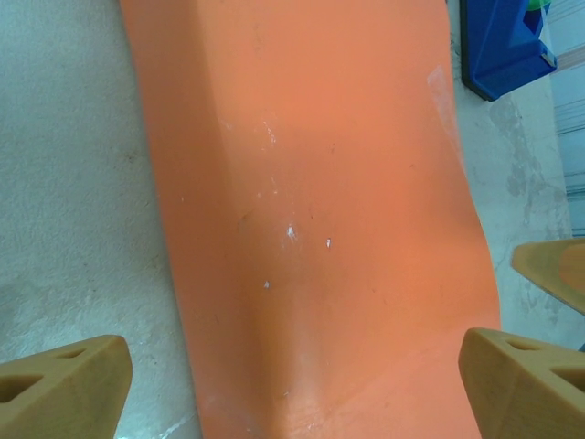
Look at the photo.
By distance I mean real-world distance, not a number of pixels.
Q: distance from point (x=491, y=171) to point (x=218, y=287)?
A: ~36.3 cm
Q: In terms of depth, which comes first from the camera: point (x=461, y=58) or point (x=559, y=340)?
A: point (x=461, y=58)
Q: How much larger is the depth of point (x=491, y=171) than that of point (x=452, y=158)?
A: ~20.1 cm
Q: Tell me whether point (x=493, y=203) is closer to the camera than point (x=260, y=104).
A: no
